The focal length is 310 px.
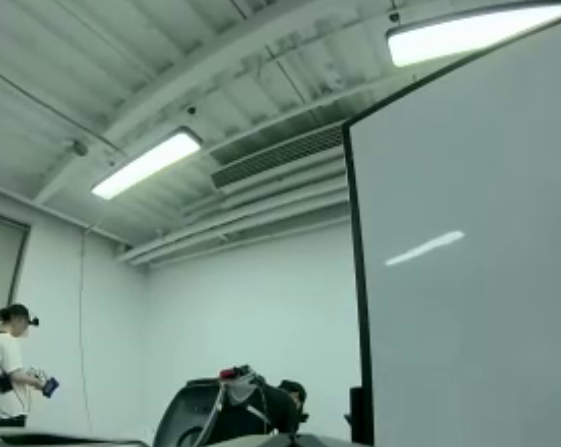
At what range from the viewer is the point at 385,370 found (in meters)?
0.43

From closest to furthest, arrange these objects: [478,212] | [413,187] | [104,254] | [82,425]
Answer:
[478,212]
[413,187]
[82,425]
[104,254]

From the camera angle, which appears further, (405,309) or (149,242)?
(149,242)

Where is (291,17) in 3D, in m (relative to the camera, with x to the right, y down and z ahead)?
(0.044, -0.973, 1.362)

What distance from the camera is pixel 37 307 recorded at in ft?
9.56

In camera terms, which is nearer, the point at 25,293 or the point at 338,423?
the point at 338,423

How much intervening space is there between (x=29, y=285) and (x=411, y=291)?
3.98m

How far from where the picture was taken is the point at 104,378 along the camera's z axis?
124.66 inches

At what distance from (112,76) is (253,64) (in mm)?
943

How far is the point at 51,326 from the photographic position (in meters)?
2.96

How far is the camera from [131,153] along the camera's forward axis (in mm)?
2512

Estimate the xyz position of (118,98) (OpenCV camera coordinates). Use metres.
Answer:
(-1.136, -0.919, 2.057)

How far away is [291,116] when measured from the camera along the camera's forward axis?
1959 mm

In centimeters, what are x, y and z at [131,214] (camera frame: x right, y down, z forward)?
(-170.2, -14.4, 337.9)

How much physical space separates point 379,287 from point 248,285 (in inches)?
103.89

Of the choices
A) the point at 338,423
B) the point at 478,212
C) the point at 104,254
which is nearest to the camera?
the point at 478,212

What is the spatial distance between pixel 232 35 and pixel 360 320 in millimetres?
1596

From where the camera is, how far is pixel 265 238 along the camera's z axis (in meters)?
3.05

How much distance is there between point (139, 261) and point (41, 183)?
4.870ft

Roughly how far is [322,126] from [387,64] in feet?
2.15

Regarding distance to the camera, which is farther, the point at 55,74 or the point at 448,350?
the point at 55,74

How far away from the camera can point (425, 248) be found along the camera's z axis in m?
0.46

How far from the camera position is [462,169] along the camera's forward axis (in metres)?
0.45
